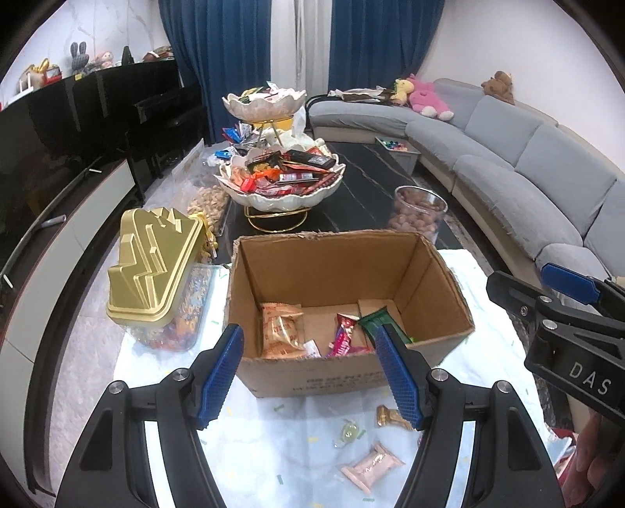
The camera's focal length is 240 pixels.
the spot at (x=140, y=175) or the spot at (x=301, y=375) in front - the spot at (x=301, y=375)
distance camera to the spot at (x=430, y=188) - 1.51 metres
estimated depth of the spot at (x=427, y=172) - 1.61 metres
